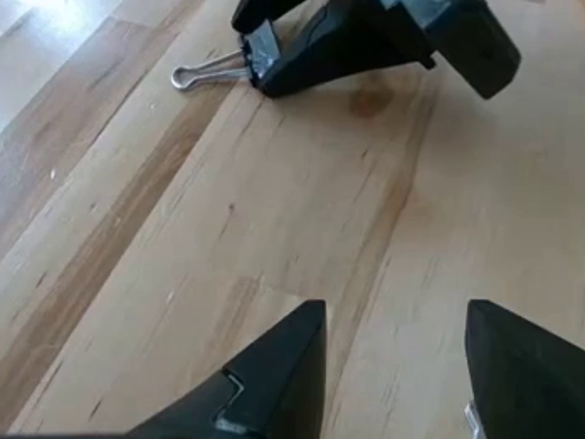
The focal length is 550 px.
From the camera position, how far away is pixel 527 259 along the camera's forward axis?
8.57 inches

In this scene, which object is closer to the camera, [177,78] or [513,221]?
[513,221]

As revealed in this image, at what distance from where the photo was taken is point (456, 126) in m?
0.253

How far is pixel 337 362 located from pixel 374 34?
0.142 m

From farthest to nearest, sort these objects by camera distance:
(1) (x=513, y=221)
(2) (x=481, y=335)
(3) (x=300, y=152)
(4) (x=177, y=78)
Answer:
(4) (x=177, y=78)
(3) (x=300, y=152)
(1) (x=513, y=221)
(2) (x=481, y=335)

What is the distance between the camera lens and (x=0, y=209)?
0.829 ft

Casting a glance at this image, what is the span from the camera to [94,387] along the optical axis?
206 mm

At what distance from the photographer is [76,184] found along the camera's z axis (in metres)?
0.257

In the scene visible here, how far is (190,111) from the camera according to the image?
276mm

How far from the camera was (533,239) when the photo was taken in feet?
0.729

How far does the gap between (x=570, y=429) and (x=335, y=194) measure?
184 mm

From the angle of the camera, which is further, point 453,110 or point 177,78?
point 177,78

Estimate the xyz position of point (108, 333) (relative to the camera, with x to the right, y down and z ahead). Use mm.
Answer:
(-70, 44, 217)

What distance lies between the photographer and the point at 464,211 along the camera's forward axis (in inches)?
9.16

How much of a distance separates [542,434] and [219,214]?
0.611 ft

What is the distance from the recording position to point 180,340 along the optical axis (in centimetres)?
21.3

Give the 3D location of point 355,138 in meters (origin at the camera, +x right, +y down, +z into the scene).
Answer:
(0.030, -0.038, 0.256)

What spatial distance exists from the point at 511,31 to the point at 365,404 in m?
0.212

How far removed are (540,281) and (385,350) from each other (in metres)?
0.071

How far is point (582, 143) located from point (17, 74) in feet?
0.930

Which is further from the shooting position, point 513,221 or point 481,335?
point 513,221

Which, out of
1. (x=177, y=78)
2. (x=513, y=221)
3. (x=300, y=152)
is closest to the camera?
(x=513, y=221)

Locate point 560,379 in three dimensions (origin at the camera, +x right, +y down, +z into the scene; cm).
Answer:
(3.6, 2.1, 6.8)
